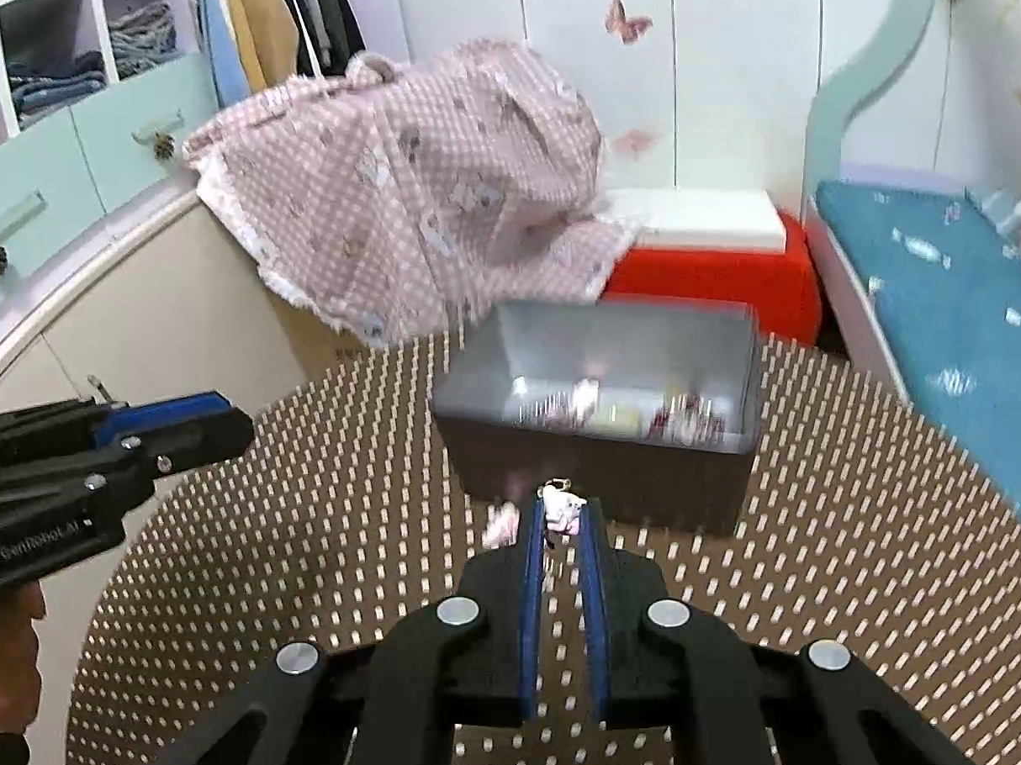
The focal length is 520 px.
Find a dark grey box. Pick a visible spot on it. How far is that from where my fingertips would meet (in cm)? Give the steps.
Where the fingertips would meet: at (562, 526), depth ≈ 12.9 cm
Dark grey box: at (644, 354), depth ≈ 28.5 cm
Forward = object depth − fingertip depth = 28.5 − 12.9 = 15.6 cm
Right of the fingertips ≈ 4.7 cm
Down from the fingertips ≈ -5.3 cm
Distance = √(forward² + right² + down²) = √(15.6² + 4.7² + (-5.3)²) = 17.1 cm
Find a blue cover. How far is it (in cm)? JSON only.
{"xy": [925, 236], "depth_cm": 98.8}
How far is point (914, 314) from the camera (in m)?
0.781
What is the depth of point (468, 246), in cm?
97.5
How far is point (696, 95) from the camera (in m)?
1.204
